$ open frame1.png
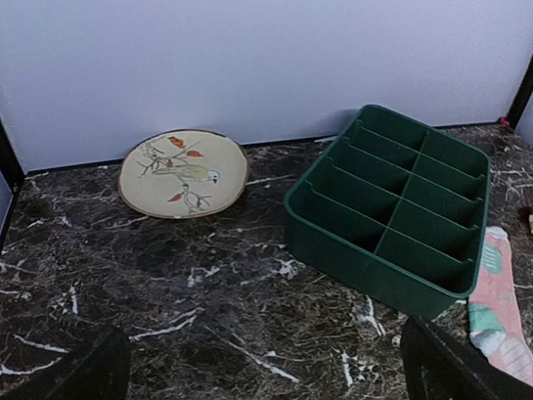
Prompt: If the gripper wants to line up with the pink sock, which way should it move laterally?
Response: right

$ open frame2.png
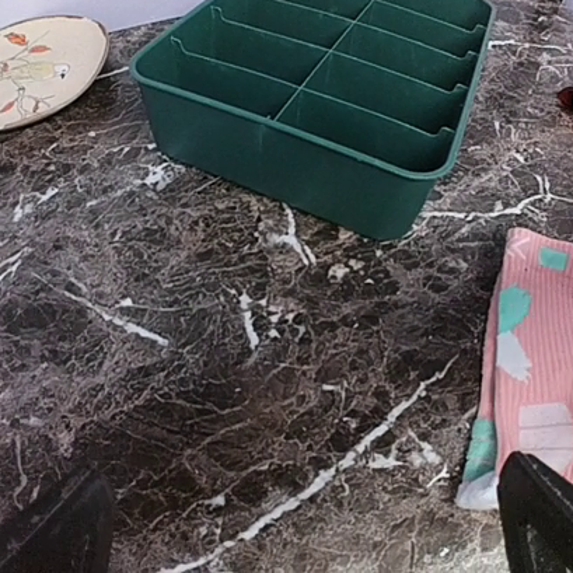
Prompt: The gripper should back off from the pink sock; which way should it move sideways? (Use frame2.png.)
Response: left

